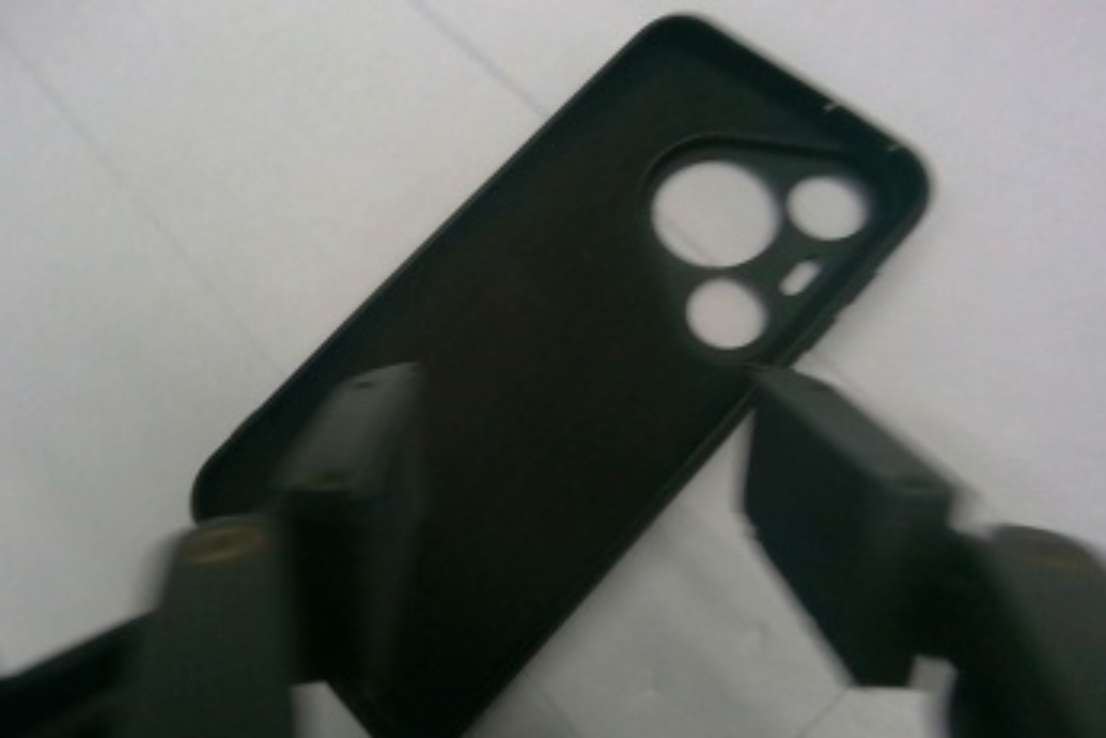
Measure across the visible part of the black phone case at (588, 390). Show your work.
Real span ≈ 8.2 cm
Edges: (434, 235), (681, 483)
Apparent span = √((681 - 434)² + (483 - 235)²) = 350 px
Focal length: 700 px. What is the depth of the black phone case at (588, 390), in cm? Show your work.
Depth = focal length × real span / apparent span = 700 × 8.2 / 350 = 16.4 cm
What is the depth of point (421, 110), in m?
0.183
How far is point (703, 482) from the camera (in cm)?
15.0
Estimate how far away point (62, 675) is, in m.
0.065
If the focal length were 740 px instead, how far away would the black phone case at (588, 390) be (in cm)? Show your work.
Depth = focal length × real span / apparent span = 740 × 8.2 / 350 = 17.3 cm
